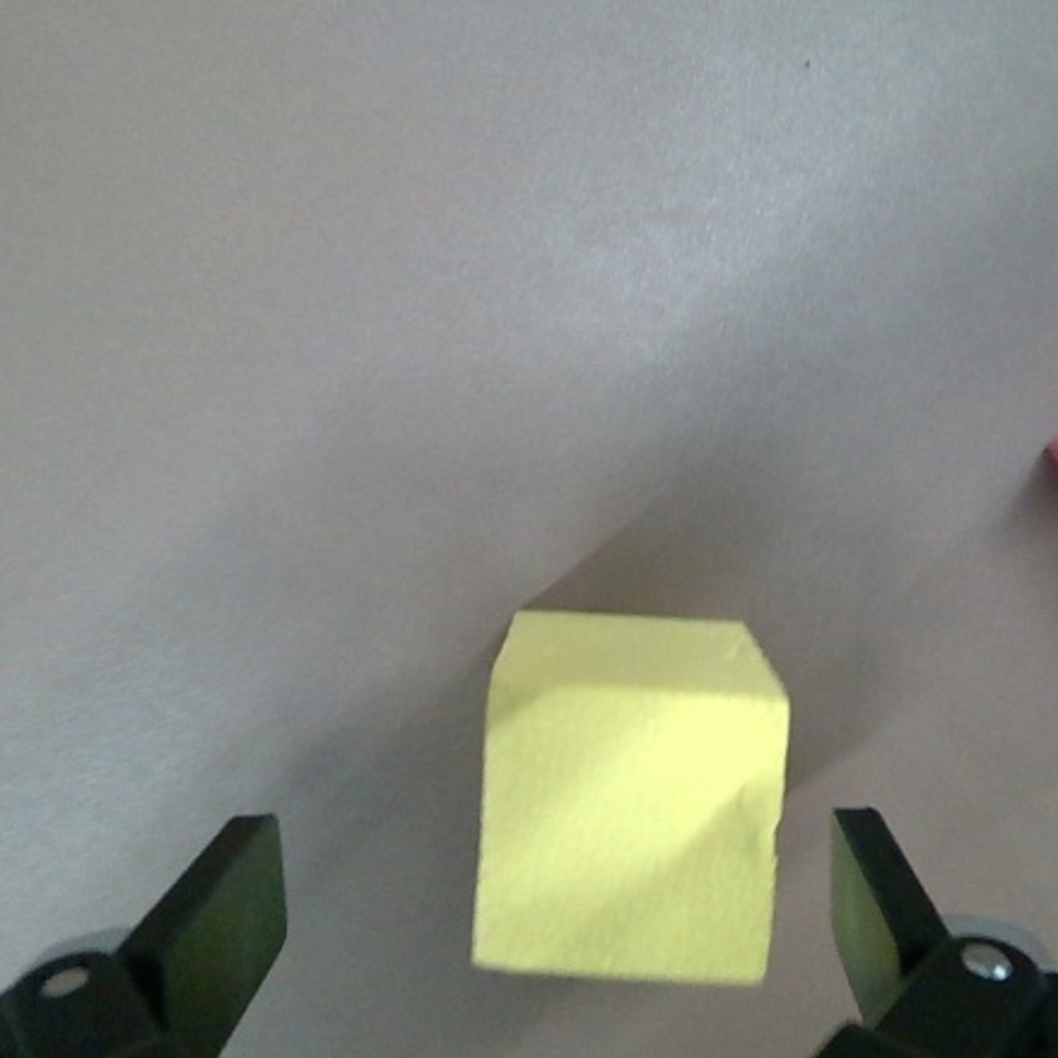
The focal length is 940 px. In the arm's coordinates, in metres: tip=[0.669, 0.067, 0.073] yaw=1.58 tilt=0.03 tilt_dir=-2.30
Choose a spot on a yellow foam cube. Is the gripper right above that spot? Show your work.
Yellow foam cube: pixel (632, 791)
Where the gripper would land: (563, 793)
Offset right in the image: about 0.013 m
Offset up in the image: about 0.001 m
Image right, in the arm's axes = (cos(yaw), sin(yaw)) = (cos(1.58), sin(1.58)) = (-0.009, 1.000)
Image up, in the arm's axes = (-sin(yaw), cos(yaw)) = (-1.000, -0.009)
Move = offset right * image right + offset up * image up = 0.013 * (-0.009, 1.000) + 0.001 * (-1.000, -0.009) = (-0.001, 0.013) m
Target = tip + move = (0.669, 0.067) + (-0.001, 0.013) = (0.668, 0.080) m
Length of the move = sqrt((-0.001)^2 + 0.013^2) = 0.013 m
Lined up (within 0.02 m)? 0.013 < 0.02, so yes
